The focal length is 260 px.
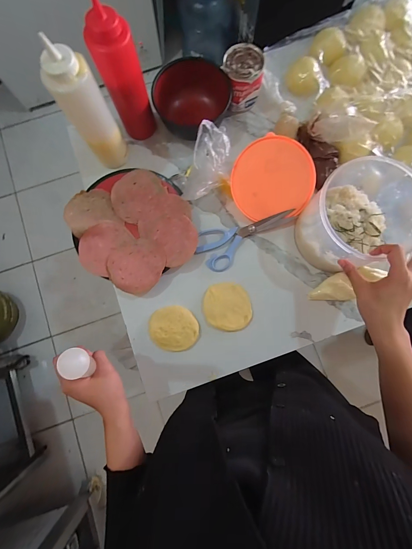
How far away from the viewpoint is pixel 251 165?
18.08 inches

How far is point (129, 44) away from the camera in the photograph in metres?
0.371

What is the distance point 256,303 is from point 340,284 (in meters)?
0.152

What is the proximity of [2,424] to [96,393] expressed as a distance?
1.397m

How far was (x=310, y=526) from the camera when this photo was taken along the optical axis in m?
0.168

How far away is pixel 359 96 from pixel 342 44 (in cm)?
12.9

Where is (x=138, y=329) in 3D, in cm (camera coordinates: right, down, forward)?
(-12.5, 10.2, 47.7)

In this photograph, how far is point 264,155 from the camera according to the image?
0.455 meters

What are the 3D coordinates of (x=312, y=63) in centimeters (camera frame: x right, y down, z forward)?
(21.0, -41.5, 50.5)

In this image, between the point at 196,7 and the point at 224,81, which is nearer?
the point at 224,81

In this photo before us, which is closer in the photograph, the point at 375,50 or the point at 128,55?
the point at 128,55

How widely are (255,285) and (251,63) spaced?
40.2 cm

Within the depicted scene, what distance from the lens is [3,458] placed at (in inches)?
39.99

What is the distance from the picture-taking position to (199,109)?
1.681 feet

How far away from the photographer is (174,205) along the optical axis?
0.475 metres

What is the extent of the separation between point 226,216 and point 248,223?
0.046m

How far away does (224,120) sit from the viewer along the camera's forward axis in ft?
1.724

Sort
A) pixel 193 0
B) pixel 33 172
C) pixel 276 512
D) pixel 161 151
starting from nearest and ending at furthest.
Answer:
pixel 276 512 < pixel 161 151 < pixel 193 0 < pixel 33 172

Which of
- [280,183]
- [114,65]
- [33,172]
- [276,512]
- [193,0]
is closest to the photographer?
[276,512]

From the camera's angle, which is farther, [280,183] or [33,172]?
[33,172]

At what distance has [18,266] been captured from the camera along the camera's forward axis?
137.8cm

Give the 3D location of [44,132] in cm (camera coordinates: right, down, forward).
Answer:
(-93.0, -81.9, 148.7)

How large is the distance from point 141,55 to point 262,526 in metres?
1.866
